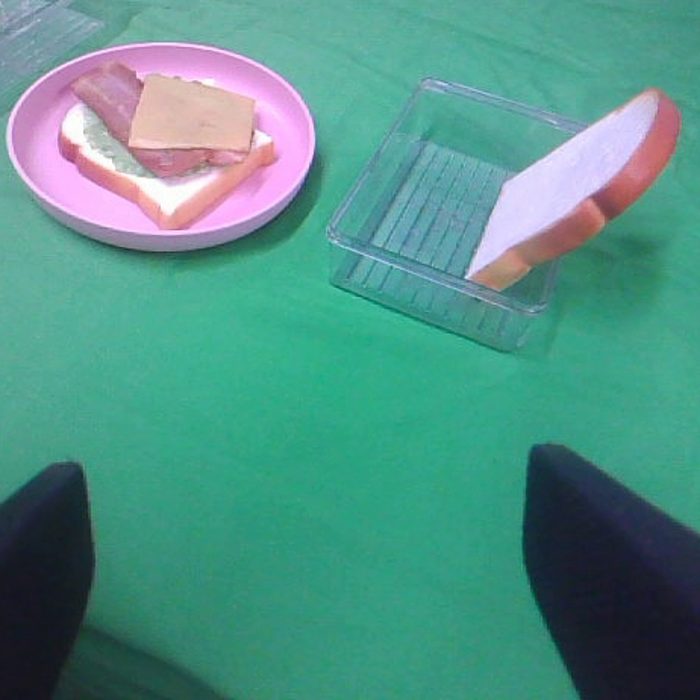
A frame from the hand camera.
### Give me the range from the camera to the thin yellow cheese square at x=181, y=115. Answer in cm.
~52.0 centimetres

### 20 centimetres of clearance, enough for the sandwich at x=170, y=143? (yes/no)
yes

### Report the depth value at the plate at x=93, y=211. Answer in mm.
~492 millimetres

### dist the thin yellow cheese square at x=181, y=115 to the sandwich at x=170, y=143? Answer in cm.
~3.2 centimetres

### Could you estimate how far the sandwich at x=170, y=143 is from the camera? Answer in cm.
~49.8 centimetres

